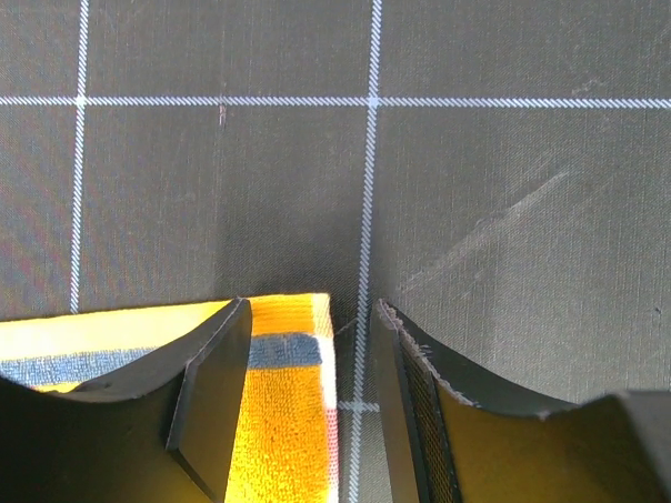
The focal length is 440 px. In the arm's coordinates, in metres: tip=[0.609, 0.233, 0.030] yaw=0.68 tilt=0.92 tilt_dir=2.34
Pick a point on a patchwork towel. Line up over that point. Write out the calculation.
Patchwork towel: at (284, 461)
Going straight down, the gripper lands at: (309, 312)
Gap right in the picture: about -0.008 m
Gap up in the picture: about -0.051 m
Picture right, in the arm's axes = (cos(yaw), sin(yaw)) = (cos(0.68), sin(0.68)) = (0.778, 0.629)
Picture up, in the arm's axes = (-sin(yaw), cos(yaw)) = (-0.629, 0.778)
Move = gap right * picture right + gap up * picture up = -0.008 * (0.778, 0.629) + (-0.051) * (-0.629, 0.778) = (0.026, -0.045) m
New position = tip + move = (0.609, 0.233) + (0.026, -0.045) = (0.635, 0.188) m
Length of the move = sqrt(0.026^2 + (-0.045)^2) = 0.052 m
Lined up before moving (within 0.02 m)? 0.052 >= 0.02, so no
